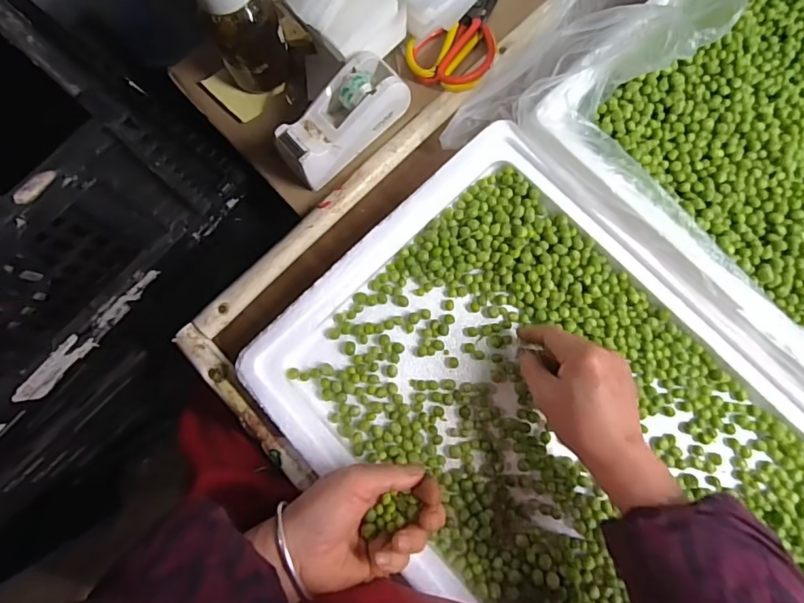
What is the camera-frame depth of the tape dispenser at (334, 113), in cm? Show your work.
Edges: (290, 169), (393, 70)
Real size across the view ~ 14.1 cm
Apparent size = sqrt((393 - 290)**2 + (169 - 70)**2) = 143 px
Focal length ~ 500 px
Depth = focal length * real size / apparent size = 500 * 14.1 / 143 = 49.3 cm
